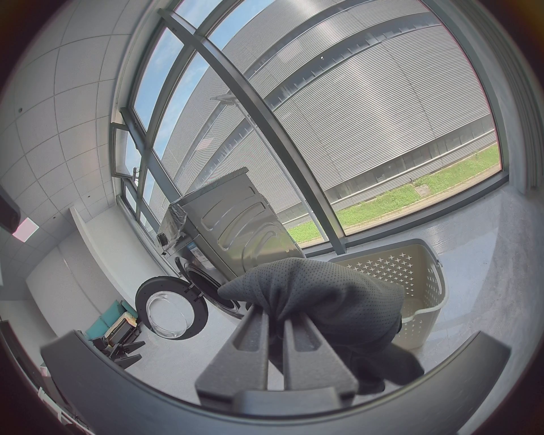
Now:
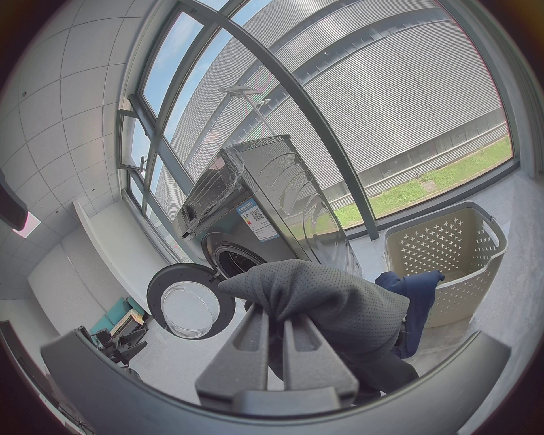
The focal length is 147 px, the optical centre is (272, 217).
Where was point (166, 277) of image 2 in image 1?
[150, 287]
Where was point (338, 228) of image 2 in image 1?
[292, 252]
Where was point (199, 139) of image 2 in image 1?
[184, 156]
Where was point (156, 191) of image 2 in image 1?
[150, 197]
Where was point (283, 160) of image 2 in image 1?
[229, 200]
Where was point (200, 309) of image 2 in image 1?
[177, 314]
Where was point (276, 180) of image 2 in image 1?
[218, 221]
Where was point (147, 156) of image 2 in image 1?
[139, 167]
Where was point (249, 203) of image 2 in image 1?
[192, 244]
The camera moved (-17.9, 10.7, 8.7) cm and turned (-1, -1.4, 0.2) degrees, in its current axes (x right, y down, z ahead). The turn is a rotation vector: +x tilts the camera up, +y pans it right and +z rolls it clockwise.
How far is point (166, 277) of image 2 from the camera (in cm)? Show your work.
Match in image 1: (150, 287)
Lens distortion: too large to triangulate
Depth ~ 56.8 cm
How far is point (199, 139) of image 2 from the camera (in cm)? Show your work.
Match in image 1: (184, 156)
Lens distortion: too large to triangulate
Depth ~ 127.2 cm
